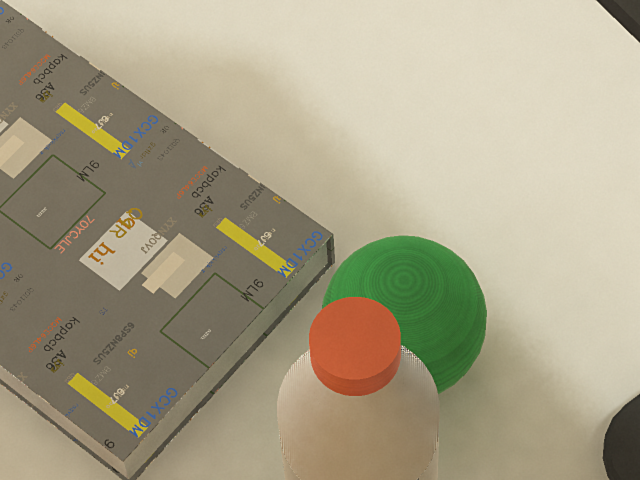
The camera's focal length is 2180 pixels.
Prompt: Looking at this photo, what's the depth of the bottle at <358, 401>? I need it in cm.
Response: 72.2

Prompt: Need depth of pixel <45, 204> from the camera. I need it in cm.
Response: 91.7

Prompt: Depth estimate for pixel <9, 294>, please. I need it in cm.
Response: 89.7

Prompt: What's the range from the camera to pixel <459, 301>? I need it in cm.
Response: 85.3

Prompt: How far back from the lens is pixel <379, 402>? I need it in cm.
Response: 72.5

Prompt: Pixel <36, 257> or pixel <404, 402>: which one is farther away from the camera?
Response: pixel <36, 257>

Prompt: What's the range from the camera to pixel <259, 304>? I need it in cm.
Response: 89.1

